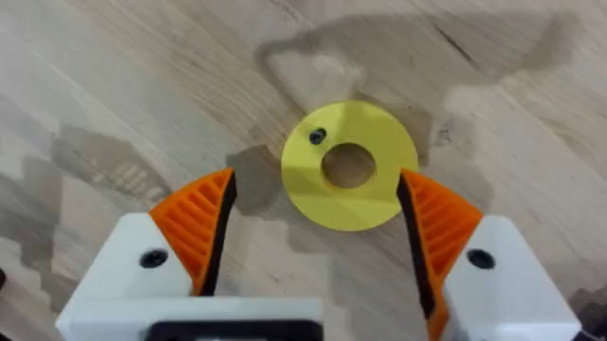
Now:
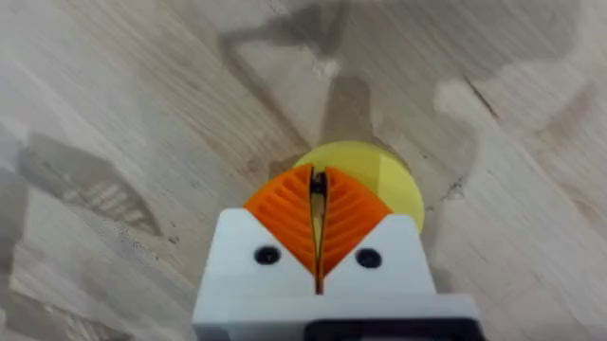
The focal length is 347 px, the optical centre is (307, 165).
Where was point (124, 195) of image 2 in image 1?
[144, 173]
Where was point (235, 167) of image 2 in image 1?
[239, 136]
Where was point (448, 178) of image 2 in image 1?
[433, 125]
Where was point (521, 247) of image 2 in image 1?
[514, 186]
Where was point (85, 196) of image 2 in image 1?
[111, 178]
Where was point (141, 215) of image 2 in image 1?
[160, 190]
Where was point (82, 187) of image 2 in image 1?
[107, 169]
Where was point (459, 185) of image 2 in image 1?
[445, 131]
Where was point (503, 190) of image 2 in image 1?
[488, 131]
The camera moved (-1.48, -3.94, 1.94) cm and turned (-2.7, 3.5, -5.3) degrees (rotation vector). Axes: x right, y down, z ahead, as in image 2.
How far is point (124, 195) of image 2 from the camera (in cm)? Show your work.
Match in image 1: (144, 173)
Lens distortion: small
Without the rotation = (144, 173) rotated by (2.7, -3.5, 5.3) degrees = (118, 140)
Parallax in y = 140 - 195 = -55 px
Pixels from centre = 140 - 165 = -25 px
Depth = (focal length · move down - pixels from centre · move ahead) / parallax = (347 · (-3.94) - (-25) · 1.94) / (-55) = (-1367.18 - (-48.5)) / (-55) = -1318.68 / (-55) = 24.0 cm
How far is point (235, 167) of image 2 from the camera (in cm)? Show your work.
Match in image 1: (239, 136)
Lens distortion: small
Without the rotation = (239, 136) rotated by (2.7, -3.5, 5.3) degrees = (220, 112)
Parallax in y = 112 - 167 = -55 px
Pixels from centre = 112 - 165 = -53 px
Depth = (focal length · move down - pixels from centre · move ahead) / parallax = (347 · (-3.94) - (-53) · 1.94) / (-55) = (-1367.18 - (-102.82)) / (-55) = -1264.36 / (-55) = 23.0 cm
